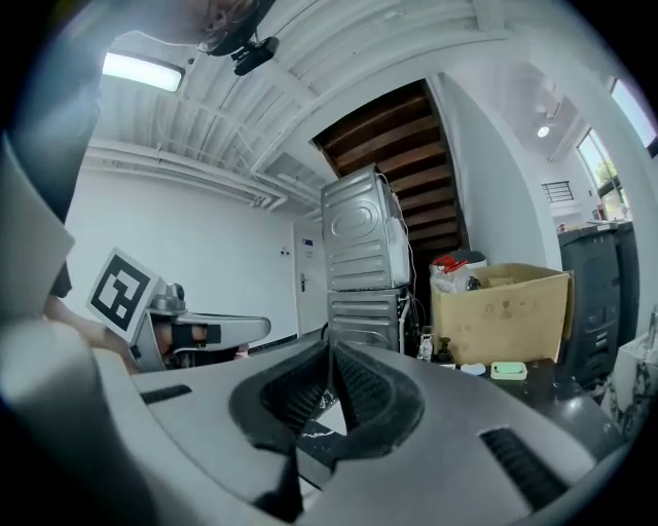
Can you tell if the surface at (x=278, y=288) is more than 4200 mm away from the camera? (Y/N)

N.

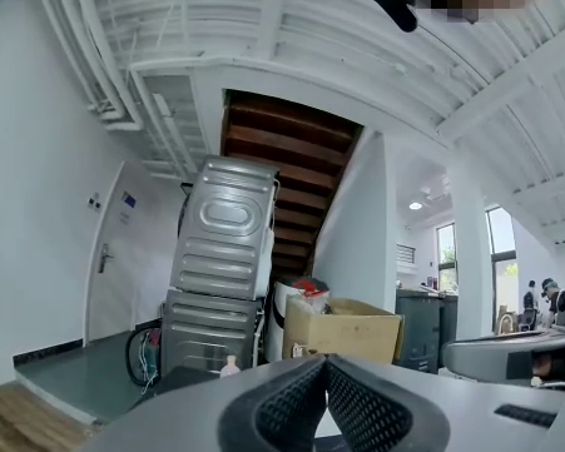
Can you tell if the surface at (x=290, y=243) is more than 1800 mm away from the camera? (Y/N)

Y.

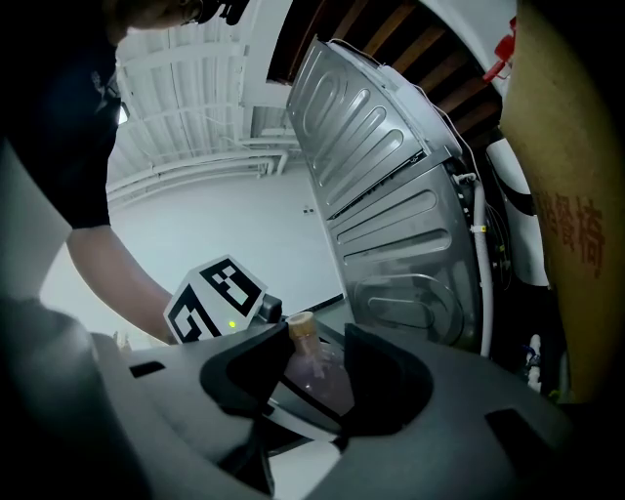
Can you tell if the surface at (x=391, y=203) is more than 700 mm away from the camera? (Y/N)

N.

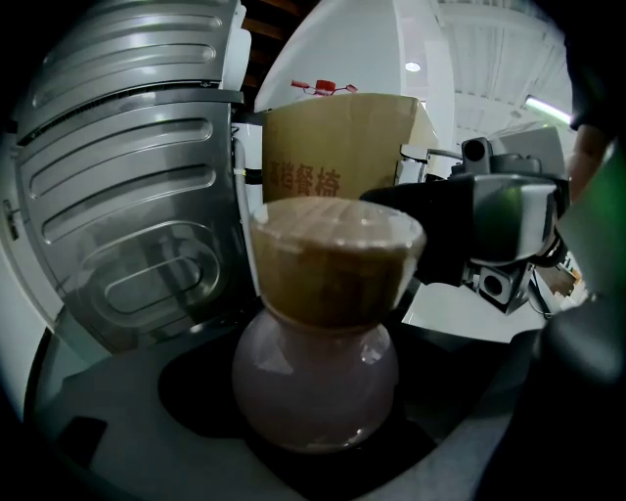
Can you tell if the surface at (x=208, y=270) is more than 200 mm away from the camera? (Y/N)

Y.

